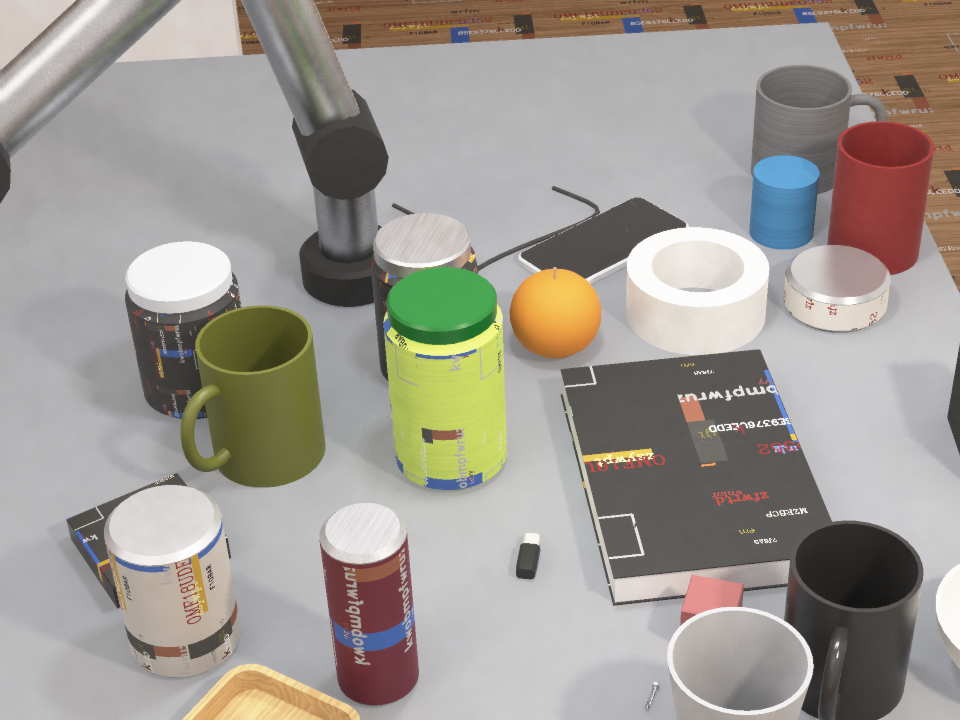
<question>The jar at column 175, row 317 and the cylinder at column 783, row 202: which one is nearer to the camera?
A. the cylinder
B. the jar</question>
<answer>B. the jar</answer>
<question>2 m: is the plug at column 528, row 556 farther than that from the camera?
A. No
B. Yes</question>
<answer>A. No</answer>
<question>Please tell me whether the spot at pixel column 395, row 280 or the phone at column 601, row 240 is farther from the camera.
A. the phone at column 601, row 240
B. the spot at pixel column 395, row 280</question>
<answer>A. the phone at column 601, row 240</answer>
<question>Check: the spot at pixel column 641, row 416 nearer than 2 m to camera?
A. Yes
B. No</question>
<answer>A. Yes</answer>
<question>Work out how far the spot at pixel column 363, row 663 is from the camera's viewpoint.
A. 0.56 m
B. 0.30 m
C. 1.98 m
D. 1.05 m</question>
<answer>D. 1.05 m</answer>
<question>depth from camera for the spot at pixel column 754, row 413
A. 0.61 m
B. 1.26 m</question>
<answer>B. 1.26 m</answer>
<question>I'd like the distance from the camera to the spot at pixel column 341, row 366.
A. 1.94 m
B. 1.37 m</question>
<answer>B. 1.37 m</answer>
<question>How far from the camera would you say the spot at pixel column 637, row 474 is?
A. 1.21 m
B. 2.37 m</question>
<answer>A. 1.21 m</answer>
